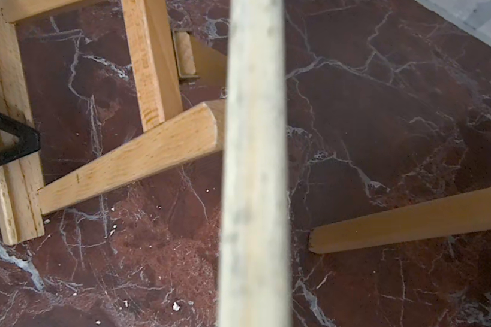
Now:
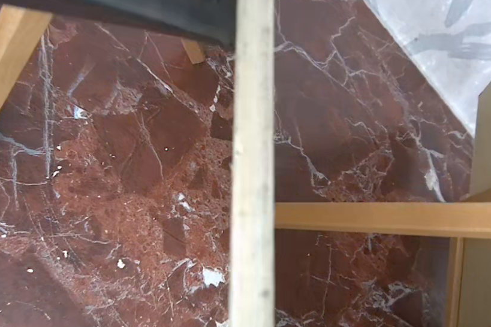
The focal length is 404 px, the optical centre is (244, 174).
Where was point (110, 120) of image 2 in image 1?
[154, 175]
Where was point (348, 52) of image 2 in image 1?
[390, 48]
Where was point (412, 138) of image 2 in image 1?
[489, 119]
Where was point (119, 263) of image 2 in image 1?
[174, 306]
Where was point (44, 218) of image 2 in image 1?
[105, 273]
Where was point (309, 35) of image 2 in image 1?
[342, 45]
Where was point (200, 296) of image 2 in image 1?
out of view
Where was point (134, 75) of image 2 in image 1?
hidden
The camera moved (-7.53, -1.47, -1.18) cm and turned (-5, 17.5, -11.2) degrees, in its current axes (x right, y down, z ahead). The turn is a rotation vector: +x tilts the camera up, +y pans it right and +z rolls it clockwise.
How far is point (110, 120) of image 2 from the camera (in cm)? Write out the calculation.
Same point in image 1: (154, 175)
Lens distortion: small
Corrected for the turn = (154, 175) rotated by (5, -17.5, 11.2) degrees = (16, 104)
Disparity in x = 16 - 110 = -94 px
Pixels from centre = 16 - 244 = -228 px
Depth = (focal length * move right - pixels from centre * move ahead) / disparity = (404 * (-7.53) - (-228) * (-1.18)) / (-94) = (-3042.12 - 269.04) / (-94) = -3311.16 / (-94) = 35.2 cm
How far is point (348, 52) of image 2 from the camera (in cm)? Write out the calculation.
Same point in image 1: (390, 48)
Lens distortion: small, but non-square pixels can throw off triangulation
Depth by eye ≈ 48.1 cm
